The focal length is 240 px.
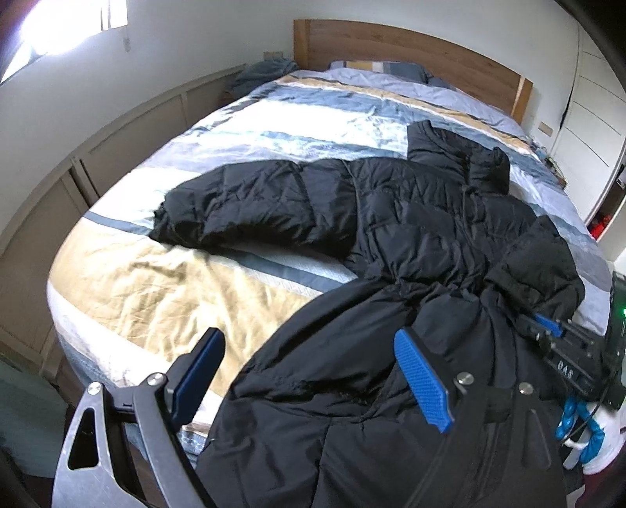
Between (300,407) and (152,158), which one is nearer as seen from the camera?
(300,407)

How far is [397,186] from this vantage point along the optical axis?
0.379 m

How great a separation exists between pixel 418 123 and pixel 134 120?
122.5 centimetres

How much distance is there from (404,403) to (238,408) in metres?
0.143

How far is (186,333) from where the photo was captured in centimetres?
25.9

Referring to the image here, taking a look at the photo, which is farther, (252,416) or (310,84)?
(310,84)

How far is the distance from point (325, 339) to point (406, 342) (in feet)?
0.412

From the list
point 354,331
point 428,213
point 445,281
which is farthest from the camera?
point 428,213

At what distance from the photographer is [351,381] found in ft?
0.619

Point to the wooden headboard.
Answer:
[411, 51]

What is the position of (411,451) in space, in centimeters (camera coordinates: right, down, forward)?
(7.6, 14.2, 12.7)

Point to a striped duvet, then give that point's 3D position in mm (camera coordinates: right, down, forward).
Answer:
(297, 129), at (-36, -373, 602)

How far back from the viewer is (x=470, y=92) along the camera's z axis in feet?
3.558

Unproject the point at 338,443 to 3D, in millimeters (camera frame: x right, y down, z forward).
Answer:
(21, 139, 145)

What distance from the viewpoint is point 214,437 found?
15.5 centimetres

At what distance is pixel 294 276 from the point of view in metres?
0.307

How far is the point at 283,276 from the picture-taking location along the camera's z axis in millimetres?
306

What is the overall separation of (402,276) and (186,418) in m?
0.248

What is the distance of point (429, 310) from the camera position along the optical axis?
0.227 meters
